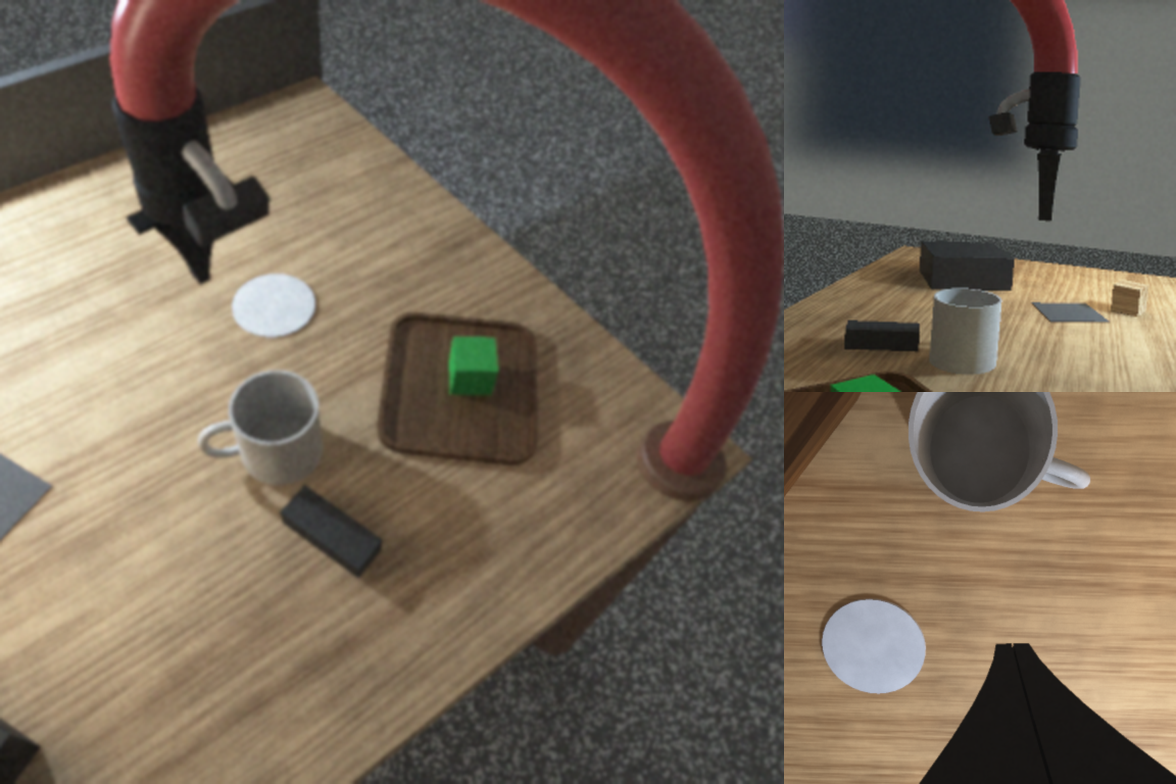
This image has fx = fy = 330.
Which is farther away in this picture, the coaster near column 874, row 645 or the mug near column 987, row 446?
the coaster
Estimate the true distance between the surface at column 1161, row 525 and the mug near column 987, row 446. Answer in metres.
0.17 m
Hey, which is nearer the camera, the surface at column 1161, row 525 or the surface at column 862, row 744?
the surface at column 1161, row 525
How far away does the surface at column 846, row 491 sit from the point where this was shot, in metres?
0.28 m
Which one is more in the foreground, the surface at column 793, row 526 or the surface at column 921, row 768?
the surface at column 793, row 526
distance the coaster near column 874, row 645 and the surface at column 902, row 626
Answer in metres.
0.04 m
